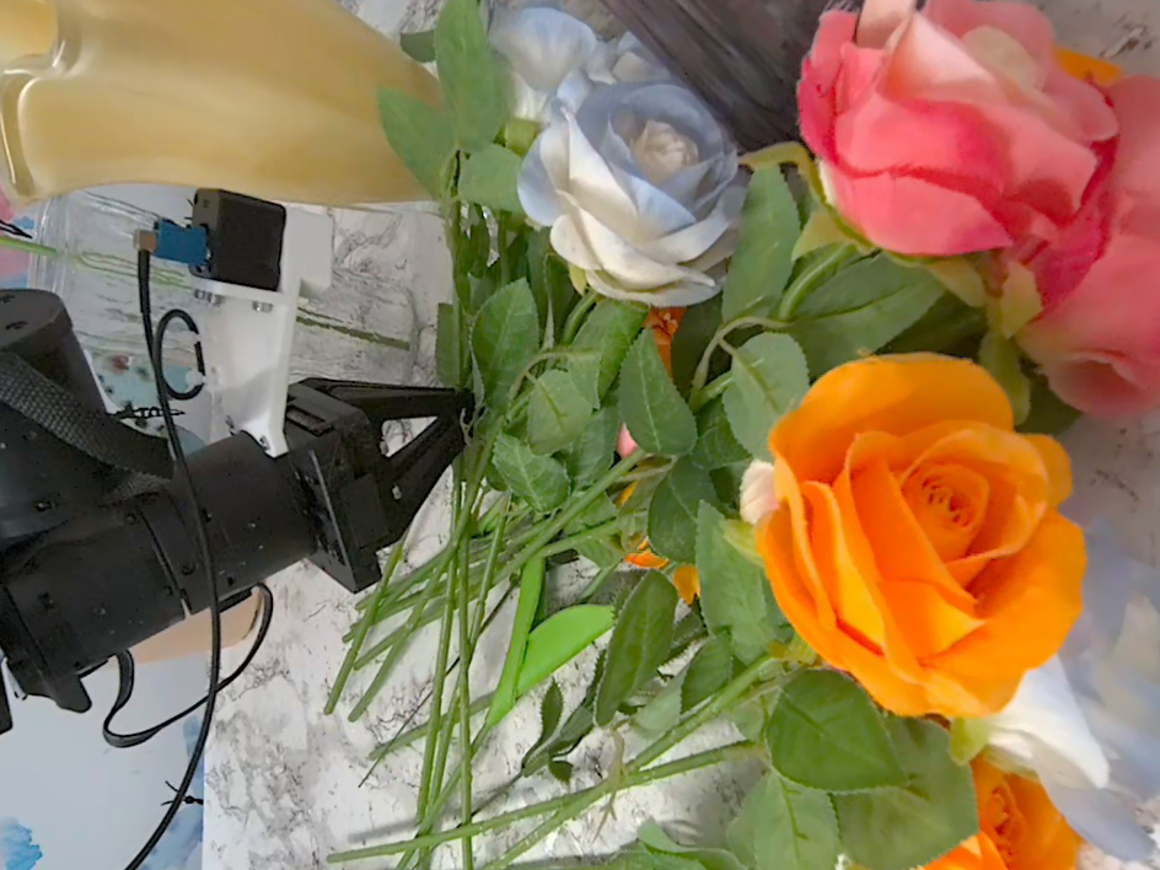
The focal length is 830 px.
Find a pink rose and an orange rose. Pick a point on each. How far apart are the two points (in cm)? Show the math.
Pink rose: at (954, 134), depth ≈ 18.4 cm
Orange rose: at (920, 548), depth ≈ 17.3 cm
Offset in the image plane ≈ 8.7 cm
Depth offset = 18.4 - 17.3 = 1.1 cm
Straight-line distance = sqrt(offset in the image plane^2 + depth offset^2) = sqrt(8.7^2 + 1.1^2) = 8.8 cm
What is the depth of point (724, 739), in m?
0.331
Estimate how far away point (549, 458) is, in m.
0.341
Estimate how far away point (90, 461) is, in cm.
25.9
